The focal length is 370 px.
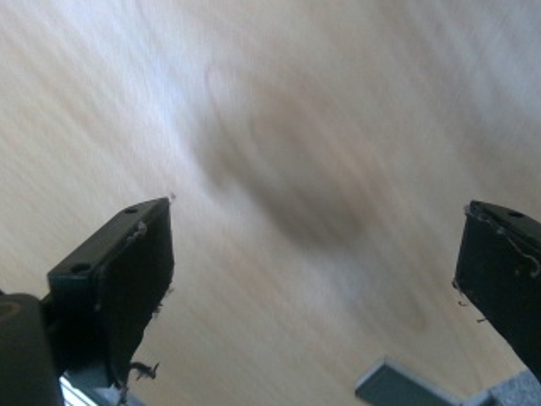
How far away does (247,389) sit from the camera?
0.541ft

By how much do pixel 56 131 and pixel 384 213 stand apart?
0.387 ft

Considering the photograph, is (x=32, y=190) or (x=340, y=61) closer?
(x=340, y=61)

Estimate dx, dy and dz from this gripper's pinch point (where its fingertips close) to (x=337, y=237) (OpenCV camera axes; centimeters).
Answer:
(1.3, 0.6, 2.3)

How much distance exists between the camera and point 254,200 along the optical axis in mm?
132

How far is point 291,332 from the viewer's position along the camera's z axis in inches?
5.97

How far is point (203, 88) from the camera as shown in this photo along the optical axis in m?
0.119

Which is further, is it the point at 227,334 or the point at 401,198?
the point at 227,334

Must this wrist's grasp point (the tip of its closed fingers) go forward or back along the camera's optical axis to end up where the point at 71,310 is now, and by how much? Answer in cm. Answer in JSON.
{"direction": "back", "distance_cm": 4.9}

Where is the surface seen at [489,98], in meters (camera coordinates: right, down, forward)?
(0.069, -0.033, 0.113)

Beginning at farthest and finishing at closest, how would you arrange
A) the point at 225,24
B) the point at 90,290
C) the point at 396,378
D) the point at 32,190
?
1. the point at 396,378
2. the point at 32,190
3. the point at 225,24
4. the point at 90,290

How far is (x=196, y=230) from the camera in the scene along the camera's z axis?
13.8cm

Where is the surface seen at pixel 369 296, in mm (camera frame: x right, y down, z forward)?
(39, 37, 143)

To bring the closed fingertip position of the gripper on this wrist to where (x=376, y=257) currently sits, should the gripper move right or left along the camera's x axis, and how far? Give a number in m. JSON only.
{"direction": "right", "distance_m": 0.028}

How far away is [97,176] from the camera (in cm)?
13.2

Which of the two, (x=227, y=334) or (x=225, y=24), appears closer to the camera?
(x=225, y=24)

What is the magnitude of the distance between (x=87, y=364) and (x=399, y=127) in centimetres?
10.6

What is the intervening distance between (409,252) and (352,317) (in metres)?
0.035

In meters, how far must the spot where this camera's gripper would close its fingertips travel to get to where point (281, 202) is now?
0.021

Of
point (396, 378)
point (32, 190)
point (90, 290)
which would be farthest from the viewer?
point (396, 378)

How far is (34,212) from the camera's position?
5.49 inches

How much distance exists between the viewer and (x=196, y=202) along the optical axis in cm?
13.3

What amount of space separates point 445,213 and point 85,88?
0.130 metres

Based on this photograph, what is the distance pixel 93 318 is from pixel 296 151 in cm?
8.1

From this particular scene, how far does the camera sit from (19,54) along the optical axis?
0.391 feet

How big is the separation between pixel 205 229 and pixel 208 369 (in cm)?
6.8

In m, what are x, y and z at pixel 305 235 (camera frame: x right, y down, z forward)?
(0.013, 0.012, 0.135)
